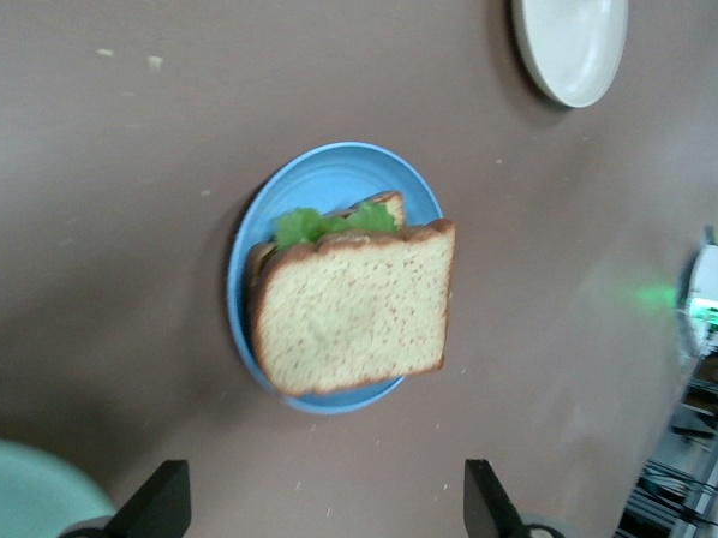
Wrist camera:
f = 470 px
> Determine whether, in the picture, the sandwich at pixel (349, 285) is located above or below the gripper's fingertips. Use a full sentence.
In the picture, the sandwich at pixel (349, 285) is above the gripper's fingertips.
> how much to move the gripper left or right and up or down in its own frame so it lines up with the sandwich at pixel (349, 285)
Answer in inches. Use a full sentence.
The in-plane displacement from the gripper axis to the sandwich at pixel (349, 285) amounts to 0.2 in to the right and 2.2 in up.
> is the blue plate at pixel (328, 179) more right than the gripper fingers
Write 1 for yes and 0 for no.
0
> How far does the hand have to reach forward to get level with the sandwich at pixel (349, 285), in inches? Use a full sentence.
The sandwich at pixel (349, 285) lies ahead of the gripper tips, along the gripper axis, by 5.6 in.
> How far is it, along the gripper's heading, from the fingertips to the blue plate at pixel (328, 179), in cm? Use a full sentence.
Measured along the approach axis, the fingertips are short of the blue plate at pixel (328, 179) by 19.0 cm.
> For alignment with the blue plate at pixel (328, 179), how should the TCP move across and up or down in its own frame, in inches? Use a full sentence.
Aligning the claw with the blue plate at pixel (328, 179) in the gripper frame takes 0.5 in to the left and 5.1 in up.
